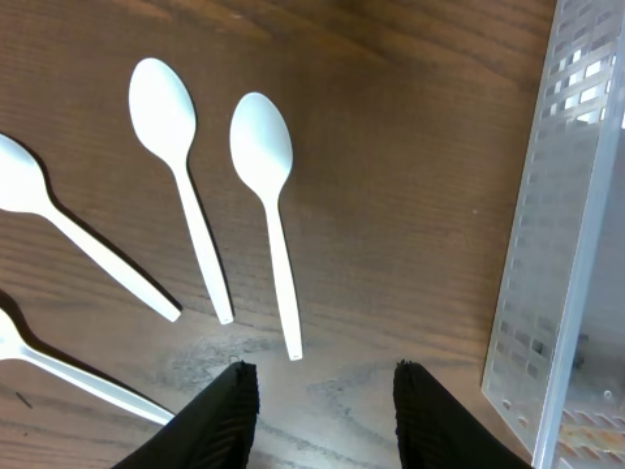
L/R of the white spoon at (x=163, y=115) w.r.t. gripper	left
depth to the white spoon at (x=163, y=115)	10.2 inches
the white spoon at (x=163, y=115) vert. offset from the tool axis, wrist cam	up: 1.0 inches
